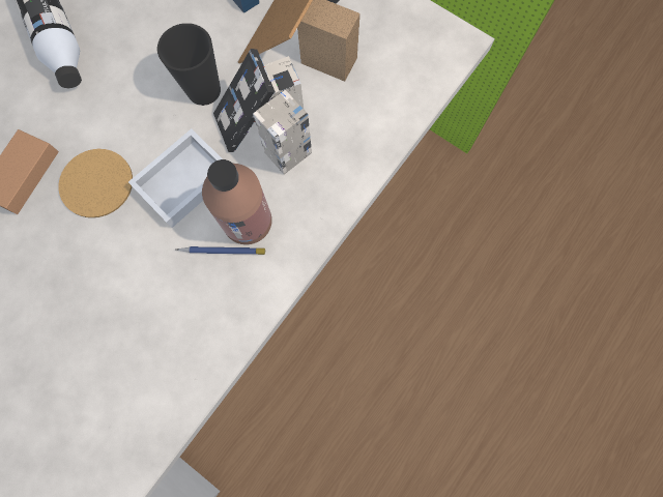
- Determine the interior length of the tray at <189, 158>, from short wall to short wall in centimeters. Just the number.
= 9
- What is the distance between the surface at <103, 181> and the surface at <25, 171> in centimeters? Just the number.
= 9
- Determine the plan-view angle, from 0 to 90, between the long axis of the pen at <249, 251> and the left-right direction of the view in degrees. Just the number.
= 1
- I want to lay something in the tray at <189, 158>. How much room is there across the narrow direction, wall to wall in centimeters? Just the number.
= 6
